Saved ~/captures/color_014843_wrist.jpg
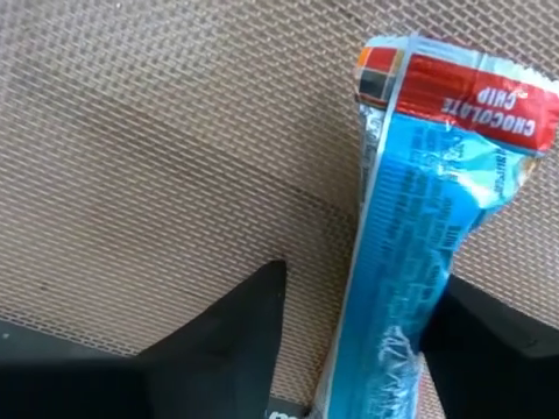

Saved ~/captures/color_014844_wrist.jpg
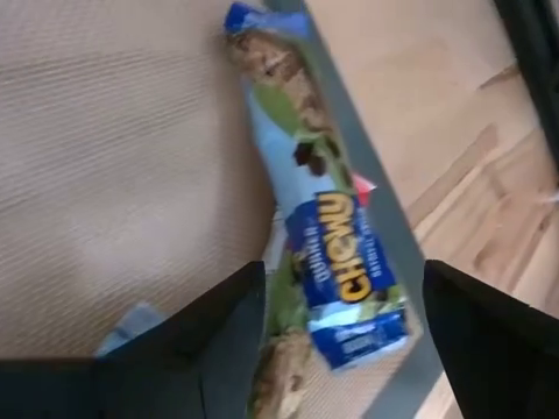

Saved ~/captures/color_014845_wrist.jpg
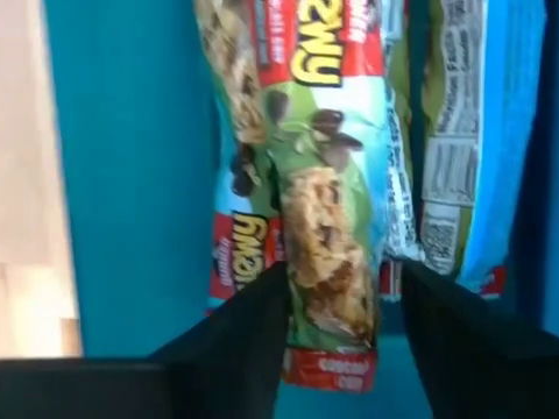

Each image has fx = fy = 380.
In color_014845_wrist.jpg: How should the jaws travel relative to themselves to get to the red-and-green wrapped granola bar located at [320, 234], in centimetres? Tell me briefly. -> Estimate: 0.8 centimetres to the left, 1.5 centimetres up and 0.6 centimetres back.
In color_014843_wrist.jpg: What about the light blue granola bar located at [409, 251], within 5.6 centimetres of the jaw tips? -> yes
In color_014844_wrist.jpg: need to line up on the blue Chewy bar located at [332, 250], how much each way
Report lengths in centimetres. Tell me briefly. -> That's 0.4 centimetres to the left and 0.5 centimetres up.
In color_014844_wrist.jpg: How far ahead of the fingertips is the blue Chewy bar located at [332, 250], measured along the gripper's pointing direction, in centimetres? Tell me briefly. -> Around 0.6 centimetres forward.
